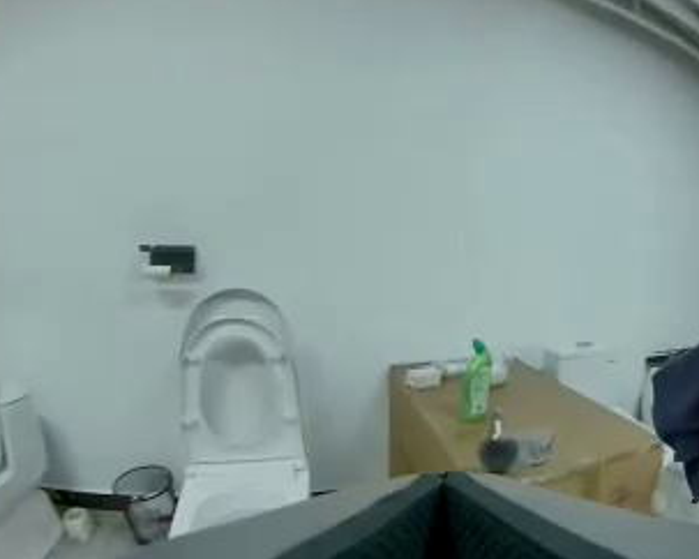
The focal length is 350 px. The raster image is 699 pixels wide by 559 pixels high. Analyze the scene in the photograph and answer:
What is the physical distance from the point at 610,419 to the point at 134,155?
1795 mm

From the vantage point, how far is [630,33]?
1364 mm

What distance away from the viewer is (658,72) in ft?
4.557

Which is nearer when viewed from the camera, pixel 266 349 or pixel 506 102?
pixel 266 349

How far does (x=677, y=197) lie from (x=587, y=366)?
1268 mm

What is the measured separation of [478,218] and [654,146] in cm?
124.7

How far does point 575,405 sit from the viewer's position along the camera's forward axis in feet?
2.865

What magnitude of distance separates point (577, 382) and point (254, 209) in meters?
1.465

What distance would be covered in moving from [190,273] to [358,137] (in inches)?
30.79

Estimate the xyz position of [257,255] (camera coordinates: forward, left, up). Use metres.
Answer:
(1.285, 0.332, 0.087)

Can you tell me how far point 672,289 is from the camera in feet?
4.821

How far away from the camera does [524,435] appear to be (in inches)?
28.89

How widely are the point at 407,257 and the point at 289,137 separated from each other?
62.1cm

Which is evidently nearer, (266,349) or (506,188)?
(266,349)

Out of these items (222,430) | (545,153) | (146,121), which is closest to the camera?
(222,430)

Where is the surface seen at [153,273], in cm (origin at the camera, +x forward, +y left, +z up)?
(119.1, 67.7, 2.5)

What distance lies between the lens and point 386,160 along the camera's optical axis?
4.248ft

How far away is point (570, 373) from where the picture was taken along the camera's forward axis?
1215 mm

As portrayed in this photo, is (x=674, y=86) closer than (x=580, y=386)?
No

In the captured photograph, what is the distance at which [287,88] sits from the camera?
125.0 cm

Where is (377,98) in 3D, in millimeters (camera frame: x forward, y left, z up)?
(1277, -81, 697)

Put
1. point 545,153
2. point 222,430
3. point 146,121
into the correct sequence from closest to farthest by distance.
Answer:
point 222,430 → point 146,121 → point 545,153

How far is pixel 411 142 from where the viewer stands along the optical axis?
1.296 m
